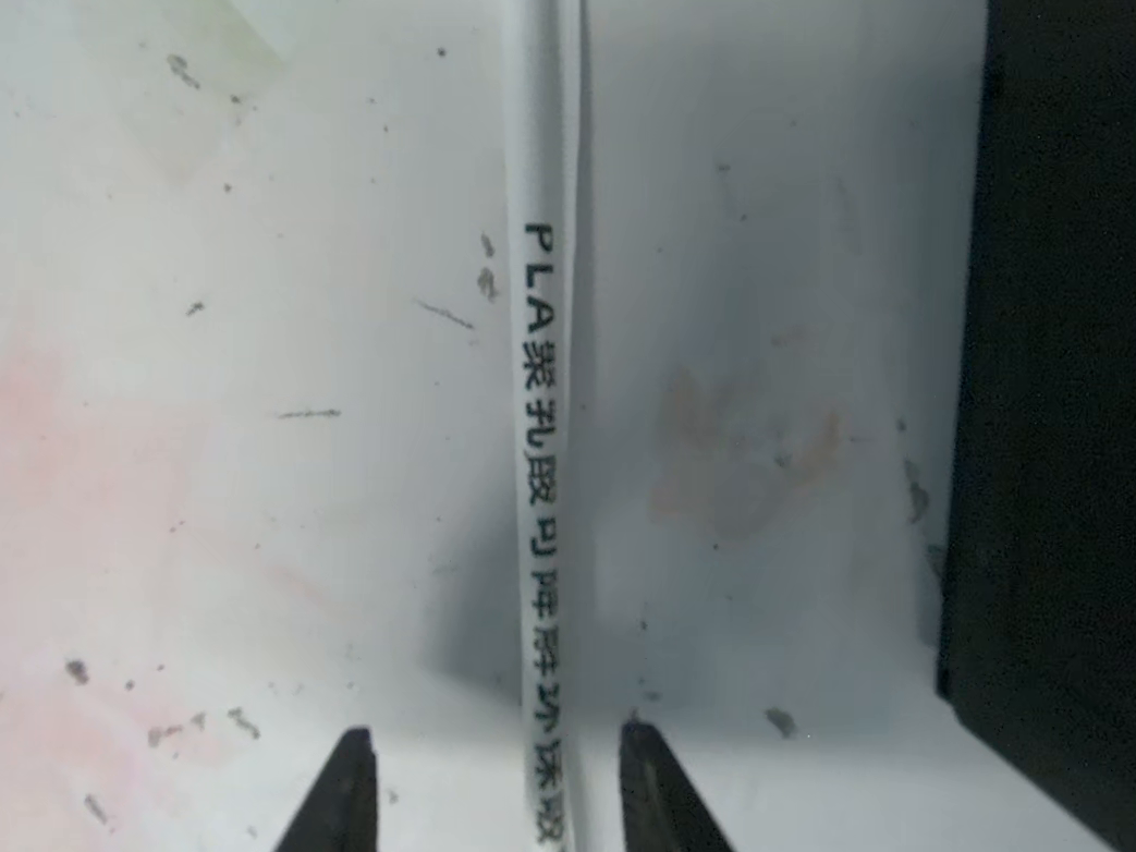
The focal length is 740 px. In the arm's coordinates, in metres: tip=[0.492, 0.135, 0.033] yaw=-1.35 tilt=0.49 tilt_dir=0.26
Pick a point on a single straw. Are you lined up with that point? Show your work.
Single straw: pixel (552, 341)
Going straight down, the gripper lands at: (487, 694)
Offset right in the image: about 0.010 m
Offset up in the image: about 0.051 m
Image right, in the arm's axes = (cos(yaw), sin(yaw)) = (cos(-1.35), sin(-1.35)) = (0.219, -0.976)
Image up, in the arm's axes = (-sin(yaw), cos(yaw)) = (0.976, 0.219)
Move = offset right * image right + offset up * image up = 0.010 * (0.219, -0.976) + 0.051 * (0.976, 0.219) = (0.052, 0.001) m
Goal = tip + move = (0.492, 0.135) + (0.052, 0.001) = (0.544, 0.136) m
Length of the move = sqrt(0.052^2 + 0.001^2) = 0.052 m
Lined up (within 0.02 m)? 0.052 >= 0.02, so no
